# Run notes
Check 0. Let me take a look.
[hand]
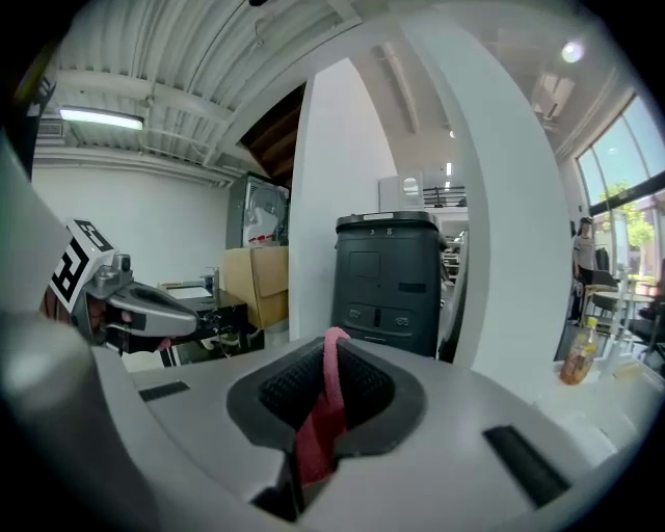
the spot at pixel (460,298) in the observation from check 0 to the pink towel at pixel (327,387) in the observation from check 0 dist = 102.4 centimeters
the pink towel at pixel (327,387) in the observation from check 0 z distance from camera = 9.0 centimeters
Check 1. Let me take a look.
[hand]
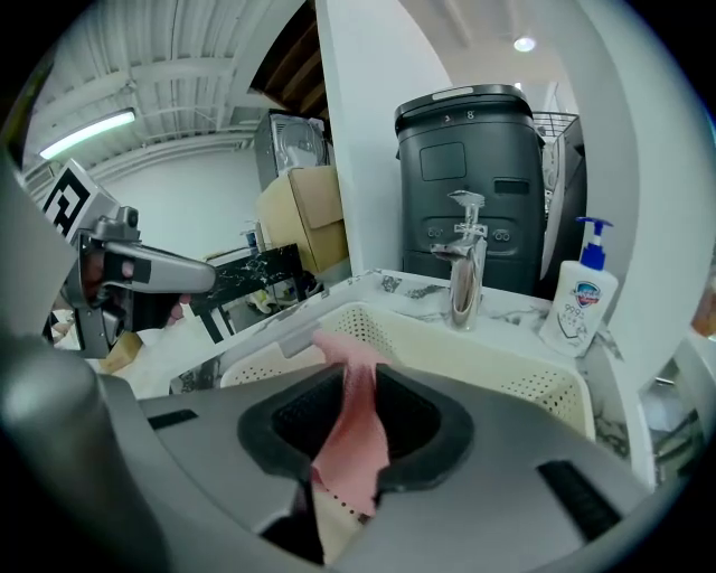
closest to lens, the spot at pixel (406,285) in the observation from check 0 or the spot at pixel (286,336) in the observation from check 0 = The spot at pixel (406,285) in the observation from check 0
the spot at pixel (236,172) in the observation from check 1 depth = 223.0 centimeters
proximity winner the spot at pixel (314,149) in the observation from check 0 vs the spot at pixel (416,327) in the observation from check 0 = The spot at pixel (416,327) in the observation from check 0
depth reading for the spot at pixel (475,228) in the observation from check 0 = 33.0 centimeters
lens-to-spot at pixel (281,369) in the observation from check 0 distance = 6.1 centimeters
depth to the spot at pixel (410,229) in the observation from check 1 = 66.4 centimeters
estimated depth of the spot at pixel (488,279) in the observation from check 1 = 50.9 centimeters
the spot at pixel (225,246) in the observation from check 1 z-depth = 240.5 centimeters
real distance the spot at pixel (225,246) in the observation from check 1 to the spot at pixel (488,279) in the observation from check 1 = 337.4 centimeters
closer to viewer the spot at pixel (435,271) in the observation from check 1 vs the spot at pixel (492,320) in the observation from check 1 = The spot at pixel (492,320) in the observation from check 1
